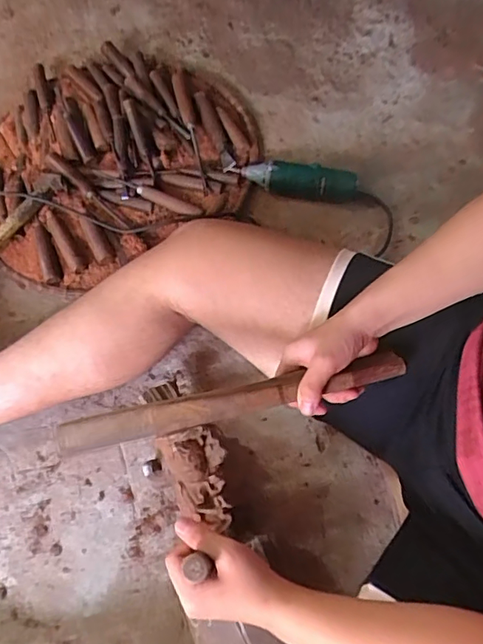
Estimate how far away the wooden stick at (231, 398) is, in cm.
50.6
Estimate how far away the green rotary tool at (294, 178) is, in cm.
86.4
